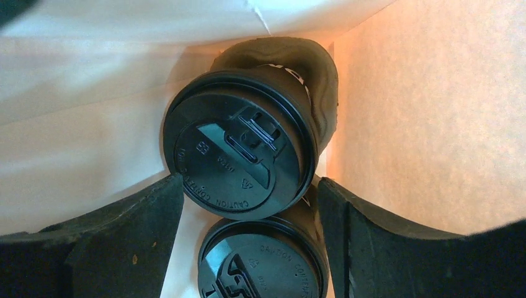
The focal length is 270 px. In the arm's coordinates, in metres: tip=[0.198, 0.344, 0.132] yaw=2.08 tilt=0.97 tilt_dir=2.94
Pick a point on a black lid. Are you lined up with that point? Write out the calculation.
Black lid: pixel (242, 151)
Where the gripper would land if lowered straight down: (249, 179)
Error right in the picture ~ -0.015 m
Error up in the picture ~ 0.020 m
Picture right, in the arm's axes = (cos(yaw), sin(yaw)) = (cos(2.08), sin(2.08)) = (-0.487, 0.873)
Picture up, in the arm's axes = (-sin(yaw), cos(yaw)) = (-0.873, -0.487)
Move = error right * picture right + error up * picture up = -0.015 * (-0.487, 0.873) + 0.020 * (-0.873, -0.487) = (-0.010, -0.023) m
New position = tip + move = (0.198, 0.344) + (-0.010, -0.023) = (0.188, 0.321) m
Length of the move = sqrt((-0.010)**2 + (-0.023)**2) = 0.025 m
Lined up (within 0.02 m)? 0.025 >= 0.02, so no
